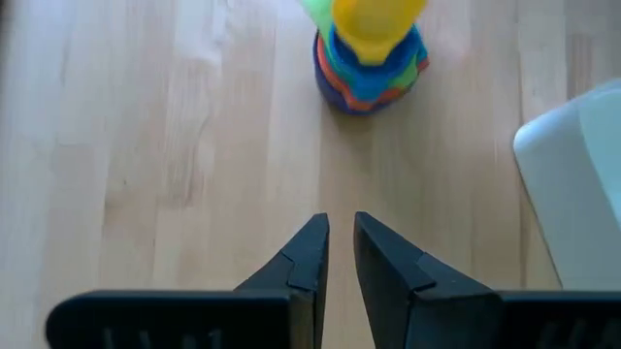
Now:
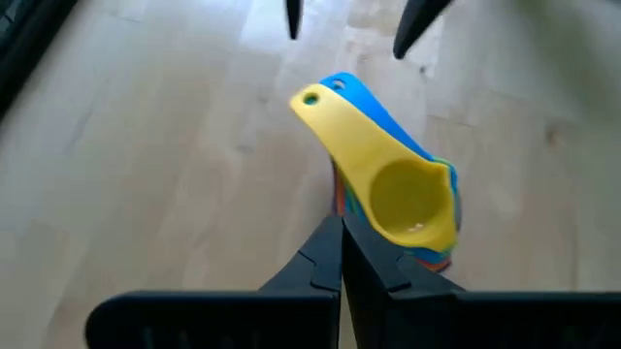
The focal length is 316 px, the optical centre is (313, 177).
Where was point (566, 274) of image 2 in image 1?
[512, 93]
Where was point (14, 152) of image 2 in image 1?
[15, 89]
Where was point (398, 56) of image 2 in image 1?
moved
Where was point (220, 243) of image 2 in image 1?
[220, 127]
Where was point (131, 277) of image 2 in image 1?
[155, 169]
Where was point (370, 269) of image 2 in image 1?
on the gripper
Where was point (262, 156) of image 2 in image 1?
[237, 46]
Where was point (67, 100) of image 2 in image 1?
[43, 32]
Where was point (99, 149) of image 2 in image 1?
[90, 71]
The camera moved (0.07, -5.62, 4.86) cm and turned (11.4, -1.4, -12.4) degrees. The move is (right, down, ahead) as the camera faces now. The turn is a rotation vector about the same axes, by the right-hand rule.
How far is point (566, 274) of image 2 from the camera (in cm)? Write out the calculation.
Same point in image 1: (512, 93)
Lens distortion: small
Corrected for the turn = (512, 93) rotated by (-11.4, 1.4, 12.4) degrees = (526, 201)
Shift in y = 201 - 274 = -73 px
Pixels from centre = 201 - 177 = 24 px
Depth = (focal length * move down - pixels from centre * move ahead) / shift = (316 * (-5.62) - 24 * 4.86) / (-73) = (-1775.92 - 116.64) / (-73) = -1892.56 / (-73) = 25.9 cm
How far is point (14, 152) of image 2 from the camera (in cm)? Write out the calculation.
Same point in image 1: (15, 89)
Lens distortion: small
Corrected for the turn = (15, 89) rotated by (-11.4, 1.4, 12.4) degrees = (61, 99)
Shift in y = 99 - 152 = -53 px
Pixels from centre = 99 - 177 = -78 px
Depth = (focal length * move down - pixels from centre * move ahead) / shift = (316 * (-5.62) - (-78) * 4.86) / (-53) = (-1775.92 - (-379.08)) / (-53) = -1396.84 / (-53) = 26.4 cm
